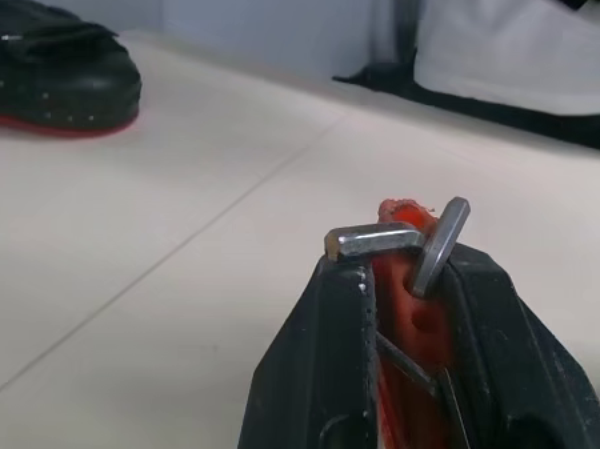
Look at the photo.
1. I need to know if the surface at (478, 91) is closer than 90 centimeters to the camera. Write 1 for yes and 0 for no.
1
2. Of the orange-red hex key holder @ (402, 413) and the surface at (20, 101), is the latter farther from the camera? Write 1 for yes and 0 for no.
1
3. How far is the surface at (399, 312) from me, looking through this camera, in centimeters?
7.9
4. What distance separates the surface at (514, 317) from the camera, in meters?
0.068
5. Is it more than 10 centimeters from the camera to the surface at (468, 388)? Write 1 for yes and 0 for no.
0
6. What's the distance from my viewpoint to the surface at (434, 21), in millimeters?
643
